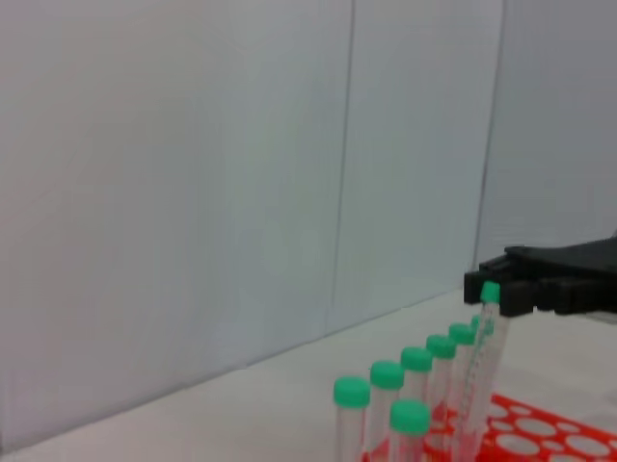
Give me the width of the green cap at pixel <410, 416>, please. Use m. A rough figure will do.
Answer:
0.02 metres
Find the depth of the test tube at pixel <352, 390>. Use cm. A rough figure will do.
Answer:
33 centimetres
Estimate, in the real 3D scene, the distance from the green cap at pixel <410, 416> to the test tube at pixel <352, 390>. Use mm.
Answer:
37 millimetres
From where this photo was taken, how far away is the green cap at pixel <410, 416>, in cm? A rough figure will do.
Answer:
31 centimetres
